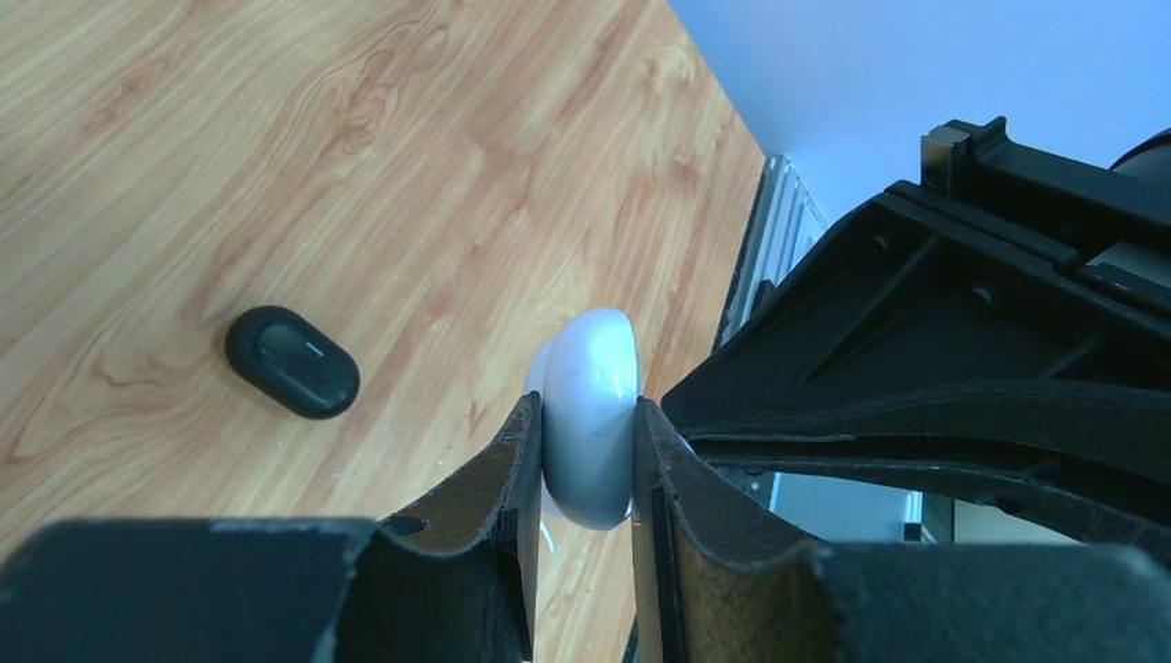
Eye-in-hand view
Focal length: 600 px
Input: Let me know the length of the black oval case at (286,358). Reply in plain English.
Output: Measured along its longest side, the black oval case at (286,358) is about 6.5 cm.
